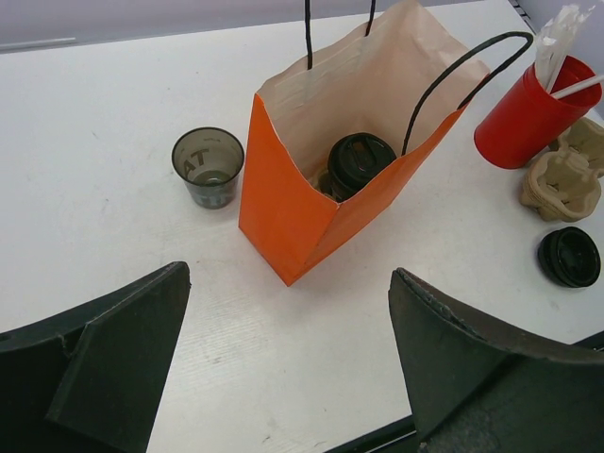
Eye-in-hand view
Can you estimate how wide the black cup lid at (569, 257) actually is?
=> 9.0 cm
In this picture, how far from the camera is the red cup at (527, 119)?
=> 54.4 cm
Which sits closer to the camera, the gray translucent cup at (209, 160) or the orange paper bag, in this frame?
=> the orange paper bag
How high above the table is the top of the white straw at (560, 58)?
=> 18.5 cm
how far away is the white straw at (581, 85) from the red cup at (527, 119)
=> 8.6 cm
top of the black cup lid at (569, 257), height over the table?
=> 4.2 cm
